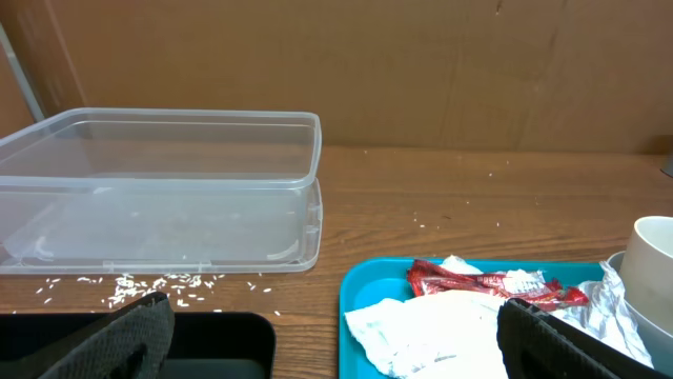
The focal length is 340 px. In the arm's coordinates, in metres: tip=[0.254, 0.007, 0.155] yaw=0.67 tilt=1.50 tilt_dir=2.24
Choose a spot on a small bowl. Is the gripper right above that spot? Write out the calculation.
Small bowl: at (653, 341)
Where the gripper would land: below the image
Offset right in the image: about 0.229 m
Offset up in the image: about 0.090 m
Image right, in the arm's axes = (cos(yaw), sin(yaw)) = (cos(0.67), sin(0.67)) = (0.784, 0.621)
Image up, in the arm's axes = (-sin(yaw), cos(yaw)) = (-0.621, 0.784)
Move = offset right * image right + offset up * image up = 0.229 * (0.784, 0.621) + 0.090 * (-0.621, 0.784) = (0.124, 0.213) m
New position = tip + move = (0.254, 0.007) + (0.124, 0.213) = (0.378, 0.220) m
Distance to move = sqrt(0.124^2 + 0.213^2) = 0.246 m
Lined up (within 0.02 m)? 0.246 >= 0.02, so no
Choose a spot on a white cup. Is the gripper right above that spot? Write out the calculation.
White cup: at (646, 272)
Where the gripper would land: below the image
Offset right in the image: about 0.231 m
Offset up in the image: about 0.121 m
Image right, in the arm's axes = (cos(yaw), sin(yaw)) = (cos(0.67), sin(0.67)) = (0.784, 0.621)
Image up, in the arm's axes = (-sin(yaw), cos(yaw)) = (-0.621, 0.784)
Move = offset right * image right + offset up * image up = 0.231 * (0.784, 0.621) + 0.121 * (-0.621, 0.784) = (0.106, 0.238) m
New position = tip + move = (0.254, 0.007) + (0.106, 0.238) = (0.360, 0.245) m
Distance to move = sqrt(0.106^2 + 0.238^2) = 0.261 m
Lined up (within 0.02 m)? 0.261 >= 0.02, so no
